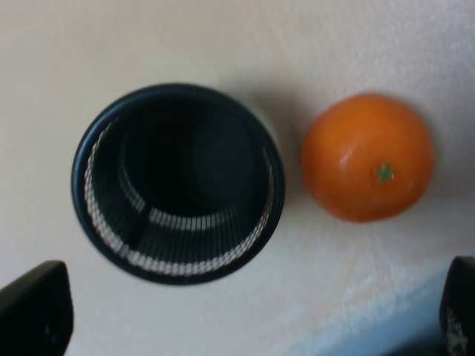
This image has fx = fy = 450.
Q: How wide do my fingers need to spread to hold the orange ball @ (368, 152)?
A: 2.8 inches
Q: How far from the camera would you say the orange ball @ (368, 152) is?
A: 9.3 inches
